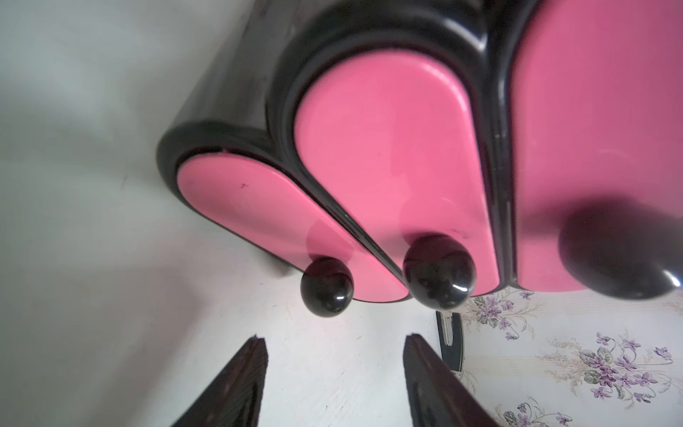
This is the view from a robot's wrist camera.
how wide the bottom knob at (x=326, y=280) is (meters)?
0.027 m
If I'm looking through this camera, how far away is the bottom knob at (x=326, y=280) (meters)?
0.121 m
